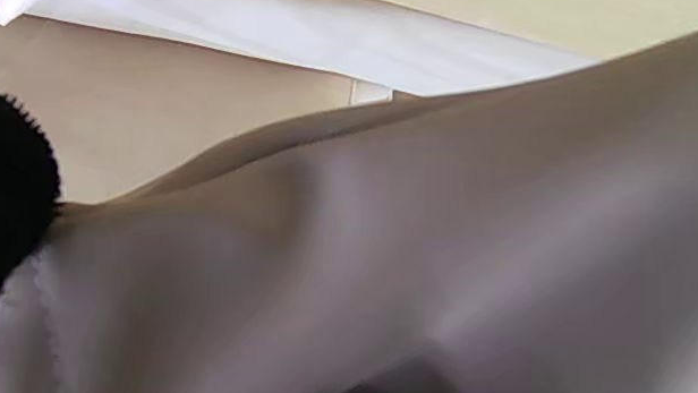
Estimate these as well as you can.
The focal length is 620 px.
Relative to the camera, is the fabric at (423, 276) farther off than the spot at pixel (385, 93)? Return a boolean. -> False
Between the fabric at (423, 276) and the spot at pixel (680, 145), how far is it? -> 0.036 meters
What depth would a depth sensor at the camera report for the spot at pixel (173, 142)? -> 0.519 meters
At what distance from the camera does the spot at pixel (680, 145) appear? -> 0.089 meters
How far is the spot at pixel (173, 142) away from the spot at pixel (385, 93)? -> 0.180 meters
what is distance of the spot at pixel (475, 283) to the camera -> 0.089 meters
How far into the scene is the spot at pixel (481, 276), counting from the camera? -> 0.089 meters
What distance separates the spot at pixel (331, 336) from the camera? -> 0.088 meters
